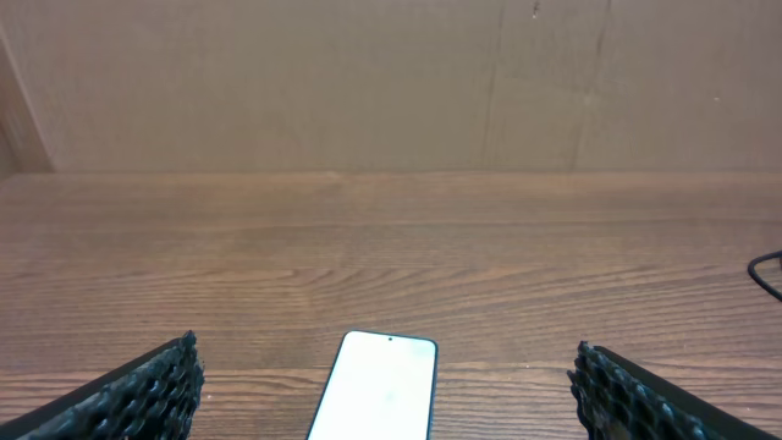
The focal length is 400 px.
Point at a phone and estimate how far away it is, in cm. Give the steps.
Position in the image: (375, 407)
Edges: (326, 384), (433, 395)
Apparent size = sqrt((433 - 326)^2 + (395 - 384)^2) = 108 px
True size ≈ 7.5 cm
Distance = focal length * true size / apparent size = 400 * 7.5 / 108 = 27.8 cm
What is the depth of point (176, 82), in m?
0.555
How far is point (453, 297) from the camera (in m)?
0.371
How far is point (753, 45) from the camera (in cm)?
55.7
